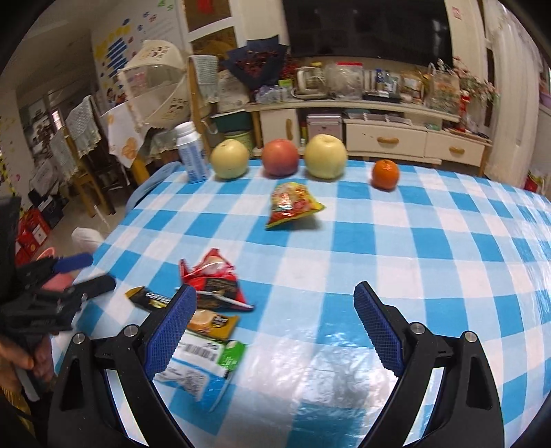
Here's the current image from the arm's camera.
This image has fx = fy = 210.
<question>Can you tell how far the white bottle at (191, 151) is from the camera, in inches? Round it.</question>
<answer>Around 16 in.</answer>
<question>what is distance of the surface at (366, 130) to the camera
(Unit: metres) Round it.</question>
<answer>Around 1.14 m.</answer>
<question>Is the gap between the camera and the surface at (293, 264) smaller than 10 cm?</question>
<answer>No.</answer>
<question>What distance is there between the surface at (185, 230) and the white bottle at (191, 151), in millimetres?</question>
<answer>Around 184 mm.</answer>
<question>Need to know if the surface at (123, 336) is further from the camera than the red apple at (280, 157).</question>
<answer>No.</answer>
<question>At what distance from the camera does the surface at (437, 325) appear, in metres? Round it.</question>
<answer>Around 0.15 m.</answer>
